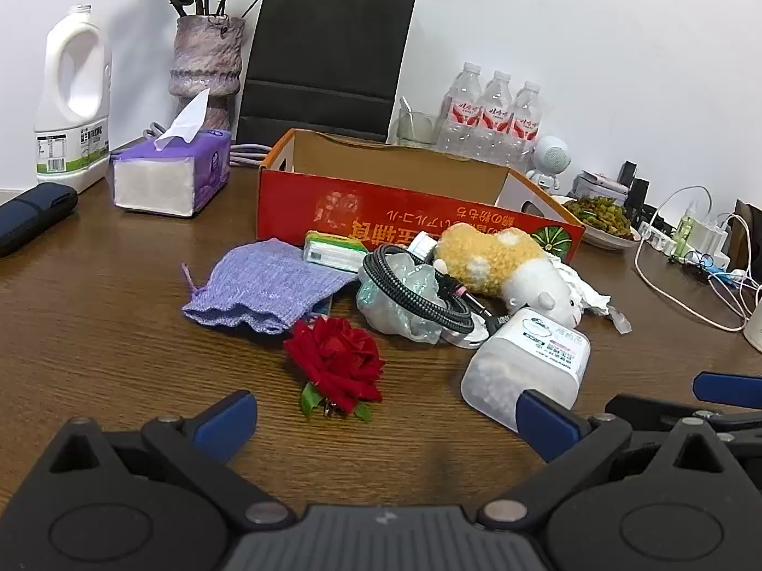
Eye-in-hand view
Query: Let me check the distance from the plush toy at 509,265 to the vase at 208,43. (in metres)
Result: 0.600 metres.
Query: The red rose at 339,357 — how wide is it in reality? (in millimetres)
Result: 54 millimetres.
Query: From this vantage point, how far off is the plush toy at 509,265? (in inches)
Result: 13.3 inches.
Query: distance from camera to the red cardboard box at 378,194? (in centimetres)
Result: 35.8 centimetres.
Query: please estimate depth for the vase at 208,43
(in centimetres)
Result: 54.3 centimetres.
